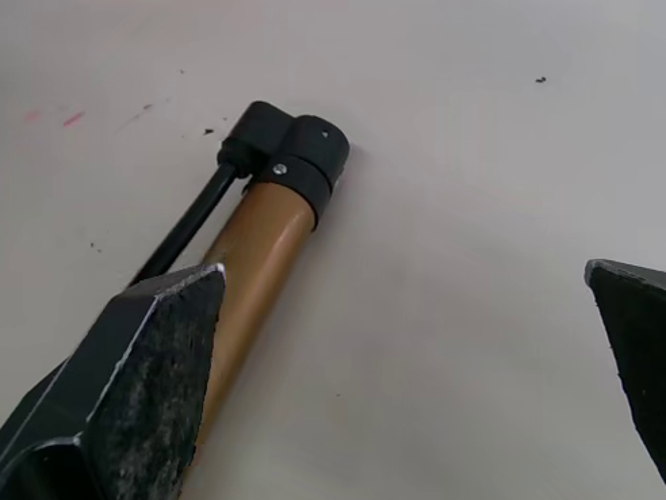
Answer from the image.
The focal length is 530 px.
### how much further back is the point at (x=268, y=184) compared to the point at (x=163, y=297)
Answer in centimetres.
13.4

